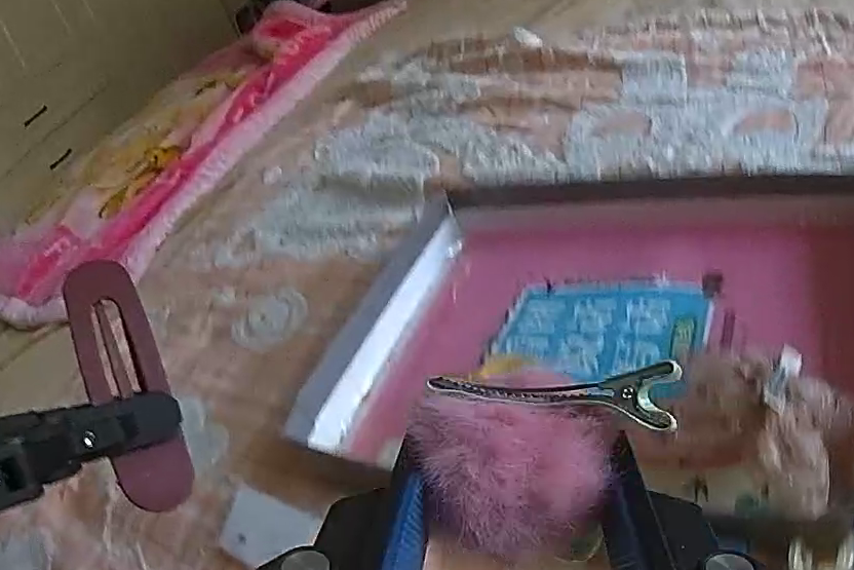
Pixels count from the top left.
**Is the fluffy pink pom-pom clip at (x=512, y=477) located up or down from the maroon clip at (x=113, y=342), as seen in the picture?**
Down

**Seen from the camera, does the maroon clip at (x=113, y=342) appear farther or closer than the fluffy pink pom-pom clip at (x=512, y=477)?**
Farther

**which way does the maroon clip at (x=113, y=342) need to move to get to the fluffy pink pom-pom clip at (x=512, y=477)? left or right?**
Right

